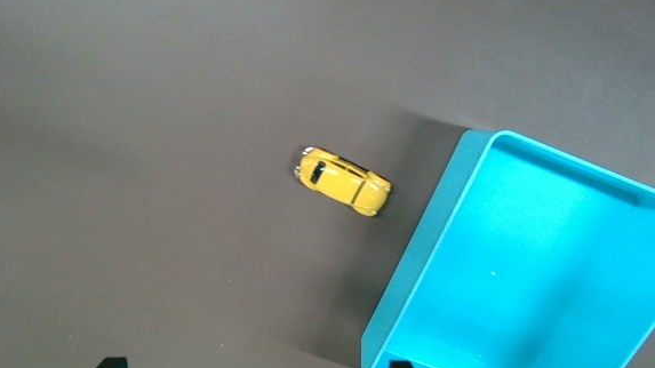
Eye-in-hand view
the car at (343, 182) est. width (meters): 0.046
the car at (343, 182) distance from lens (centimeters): 49.1
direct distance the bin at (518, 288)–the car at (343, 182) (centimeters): 26.1
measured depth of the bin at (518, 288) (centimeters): 54.2
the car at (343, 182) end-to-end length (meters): 0.109
